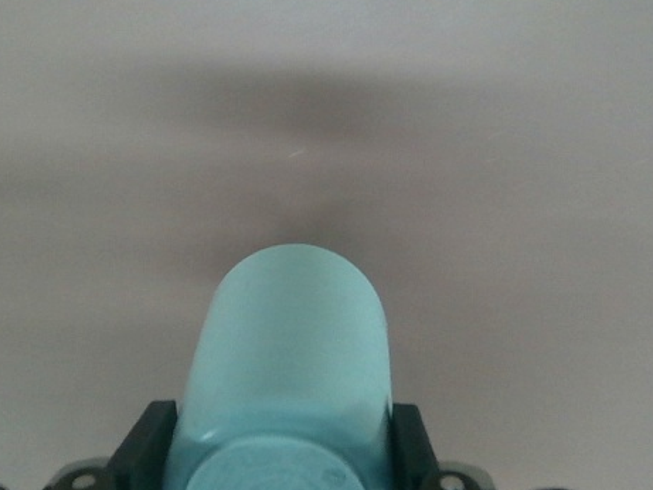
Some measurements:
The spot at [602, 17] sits 0.294 m from the camera.
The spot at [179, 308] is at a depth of 0.362 m.
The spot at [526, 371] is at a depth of 0.382 m.
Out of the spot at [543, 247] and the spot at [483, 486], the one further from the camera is the spot at [543, 247].
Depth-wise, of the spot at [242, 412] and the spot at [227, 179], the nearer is the spot at [242, 412].
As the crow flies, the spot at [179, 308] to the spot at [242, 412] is 0.247 m.
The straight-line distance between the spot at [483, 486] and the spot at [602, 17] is 0.274 m.
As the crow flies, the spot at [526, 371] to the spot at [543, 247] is 0.094 m.
